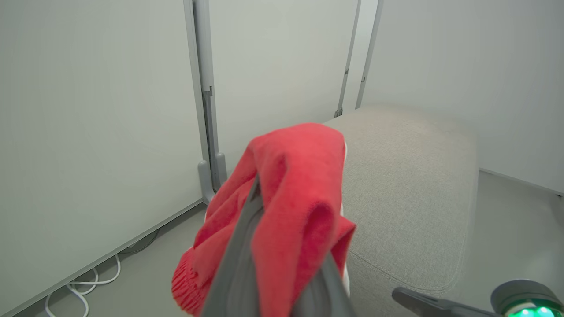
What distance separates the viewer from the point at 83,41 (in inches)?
16.79

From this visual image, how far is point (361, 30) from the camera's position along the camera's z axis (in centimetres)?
135.6

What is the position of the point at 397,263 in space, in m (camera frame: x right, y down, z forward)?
(0.189, 0.182, 0.347)

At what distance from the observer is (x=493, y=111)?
1.120 meters

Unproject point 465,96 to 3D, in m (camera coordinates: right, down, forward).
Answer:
(1.026, -0.317, 1.170)

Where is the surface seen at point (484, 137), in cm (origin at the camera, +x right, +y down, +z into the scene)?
(115.9, -9.1, 118.9)

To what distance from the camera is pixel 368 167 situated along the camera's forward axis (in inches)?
21.80

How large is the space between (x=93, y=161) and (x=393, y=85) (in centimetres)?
154.0

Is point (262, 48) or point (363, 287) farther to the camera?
point (262, 48)

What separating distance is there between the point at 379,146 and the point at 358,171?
18.6cm

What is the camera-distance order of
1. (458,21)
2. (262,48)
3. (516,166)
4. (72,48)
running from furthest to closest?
1. (516,166)
2. (458,21)
3. (262,48)
4. (72,48)

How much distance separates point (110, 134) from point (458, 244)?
801mm

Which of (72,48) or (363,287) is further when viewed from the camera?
(72,48)

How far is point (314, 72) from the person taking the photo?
119.3cm

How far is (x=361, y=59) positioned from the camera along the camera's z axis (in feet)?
4.717

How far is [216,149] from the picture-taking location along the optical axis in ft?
2.715

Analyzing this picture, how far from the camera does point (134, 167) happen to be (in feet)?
1.971

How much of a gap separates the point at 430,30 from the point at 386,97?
0.434 m

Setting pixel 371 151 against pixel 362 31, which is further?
pixel 362 31

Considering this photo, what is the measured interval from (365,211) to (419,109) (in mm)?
1076

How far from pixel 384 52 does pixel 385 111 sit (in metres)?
0.528

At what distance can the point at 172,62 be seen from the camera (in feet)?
1.933

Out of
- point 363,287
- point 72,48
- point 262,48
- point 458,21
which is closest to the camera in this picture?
point 363,287
